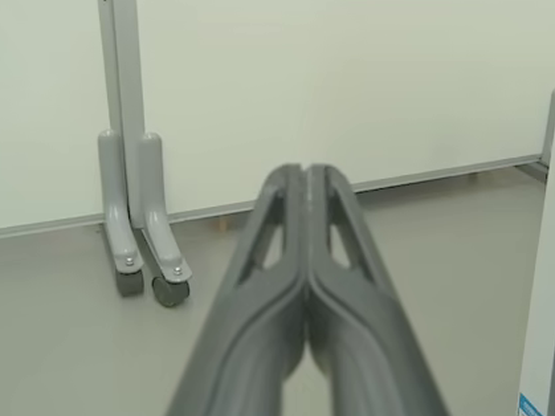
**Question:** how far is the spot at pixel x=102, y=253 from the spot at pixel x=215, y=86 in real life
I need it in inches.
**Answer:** 14.2 in

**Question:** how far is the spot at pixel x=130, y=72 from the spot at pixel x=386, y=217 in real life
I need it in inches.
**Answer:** 21.8 in

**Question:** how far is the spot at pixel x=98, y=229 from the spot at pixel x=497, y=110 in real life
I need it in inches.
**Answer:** 32.2 in

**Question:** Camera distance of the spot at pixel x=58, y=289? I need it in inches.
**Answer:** 42.5 in

